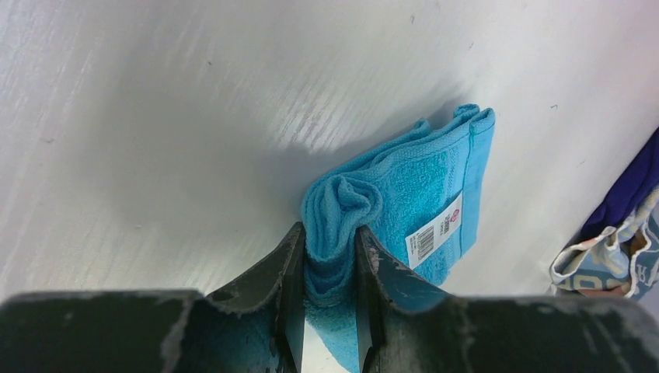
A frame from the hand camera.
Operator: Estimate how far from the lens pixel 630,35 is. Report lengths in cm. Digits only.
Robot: 25.3
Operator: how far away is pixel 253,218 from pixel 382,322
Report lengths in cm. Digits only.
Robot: 8.5
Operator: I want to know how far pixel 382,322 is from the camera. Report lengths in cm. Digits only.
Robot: 6.6
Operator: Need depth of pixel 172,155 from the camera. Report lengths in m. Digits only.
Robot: 0.107
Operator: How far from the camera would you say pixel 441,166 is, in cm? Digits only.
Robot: 16.7
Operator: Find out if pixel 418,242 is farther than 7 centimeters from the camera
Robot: Yes.
